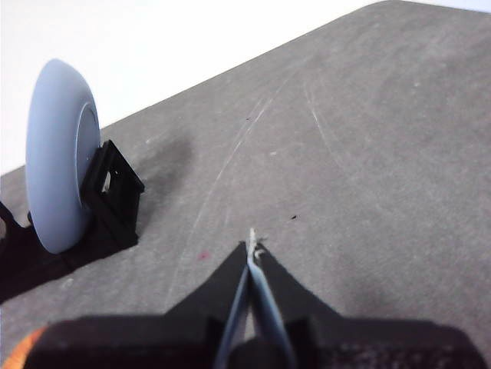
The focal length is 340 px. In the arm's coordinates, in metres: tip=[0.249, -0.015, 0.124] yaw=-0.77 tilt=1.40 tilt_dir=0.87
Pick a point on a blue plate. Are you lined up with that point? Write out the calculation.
Blue plate: at (57, 154)
Where the gripper would land if lowered straight down: below the image
Offset right in the image ~ -0.165 m
Offset up in the image ~ 0.159 m
Image right, in the arm's axes = (cos(yaw), sin(yaw)) = (cos(-0.77), sin(-0.77)) = (0.718, -0.696)
Image up, in the arm's axes = (-sin(yaw), cos(yaw)) = (0.696, 0.718)
Move = offset right * image right + offset up * image up = -0.165 * (0.718, -0.696) + 0.159 * (0.696, 0.718) = (-0.008, 0.229) m
New position = tip + move = (0.249, -0.015) + (-0.008, 0.229) = (0.241, 0.214) m
Distance to move = sqrt((-0.008)**2 + 0.229**2) = 0.229 m
Lined up (within 0.02 m)? 0.229 >= 0.02, so no
